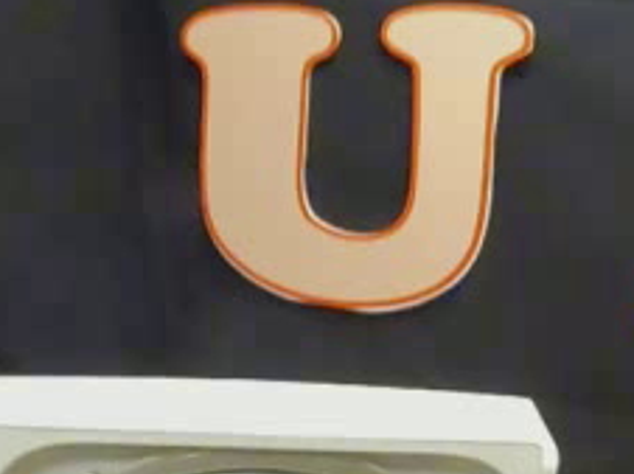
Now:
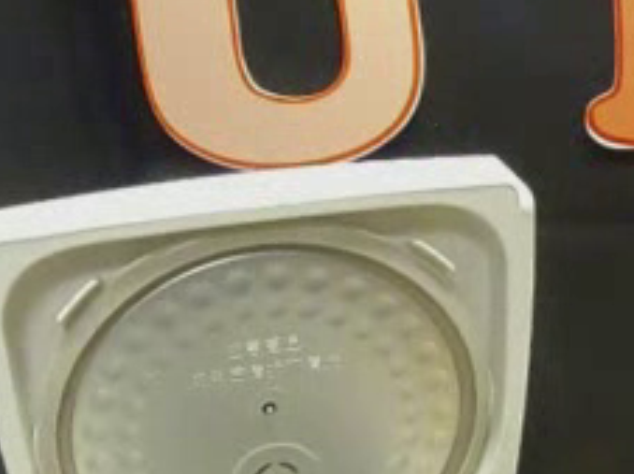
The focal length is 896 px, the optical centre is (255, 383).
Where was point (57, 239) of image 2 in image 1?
[60, 432]
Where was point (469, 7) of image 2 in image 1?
[546, 167]
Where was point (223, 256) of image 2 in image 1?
[226, 472]
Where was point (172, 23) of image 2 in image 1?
[240, 133]
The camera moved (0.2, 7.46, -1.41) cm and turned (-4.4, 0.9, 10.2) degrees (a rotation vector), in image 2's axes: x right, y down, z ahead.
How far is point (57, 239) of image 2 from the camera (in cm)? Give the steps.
Same point in image 1: (60, 432)
Lens distortion: too large to triangulate
Estimated depth: about 34.6 cm
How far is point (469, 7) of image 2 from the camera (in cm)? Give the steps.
Same point in image 1: (546, 167)
Lens distortion: too large to triangulate
Estimated depth: about 73.9 cm
